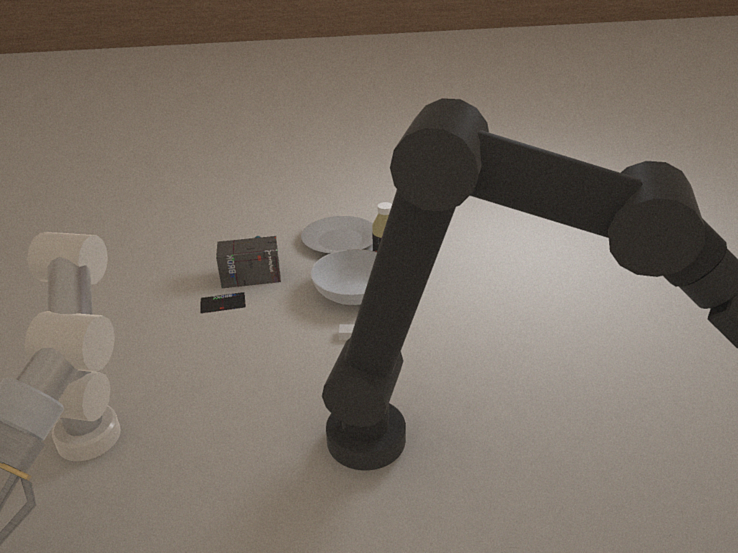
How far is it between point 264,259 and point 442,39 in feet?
7.308

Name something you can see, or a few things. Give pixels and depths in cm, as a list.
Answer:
- card (223, 302): 123.0 cm
- bowl (344, 275): 128.5 cm

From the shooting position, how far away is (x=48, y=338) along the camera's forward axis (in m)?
0.735

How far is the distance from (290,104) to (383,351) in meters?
1.689

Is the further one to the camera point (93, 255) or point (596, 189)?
point (93, 255)

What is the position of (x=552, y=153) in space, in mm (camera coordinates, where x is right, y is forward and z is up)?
(187, 642, 126)

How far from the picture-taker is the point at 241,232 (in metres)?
1.472

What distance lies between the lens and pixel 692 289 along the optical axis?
2.136 ft

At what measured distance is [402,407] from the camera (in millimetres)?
979

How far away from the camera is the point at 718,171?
5.554 ft

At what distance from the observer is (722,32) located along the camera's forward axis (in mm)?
3071

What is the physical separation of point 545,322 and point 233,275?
1.993 ft

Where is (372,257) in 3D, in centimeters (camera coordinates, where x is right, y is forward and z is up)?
(0.8, 128.4, 3.9)

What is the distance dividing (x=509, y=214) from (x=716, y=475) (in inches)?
31.07

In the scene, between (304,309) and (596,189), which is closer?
(596,189)

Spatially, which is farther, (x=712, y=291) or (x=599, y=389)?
(x=599, y=389)

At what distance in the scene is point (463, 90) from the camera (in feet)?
7.773

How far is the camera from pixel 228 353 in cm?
110.1
